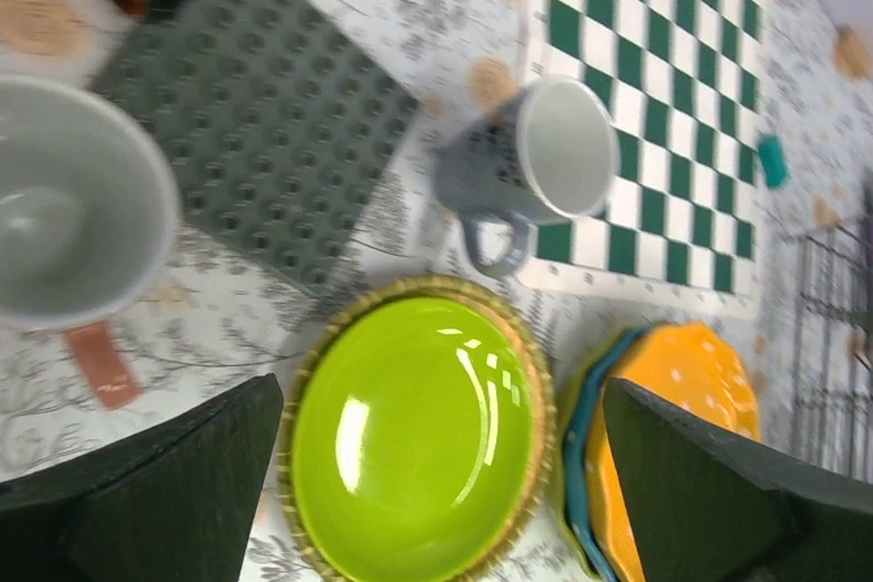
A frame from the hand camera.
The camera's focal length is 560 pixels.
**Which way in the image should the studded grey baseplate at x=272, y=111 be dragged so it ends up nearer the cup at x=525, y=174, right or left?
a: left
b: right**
b: right

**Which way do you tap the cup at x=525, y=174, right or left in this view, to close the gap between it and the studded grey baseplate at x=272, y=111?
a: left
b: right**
a: left

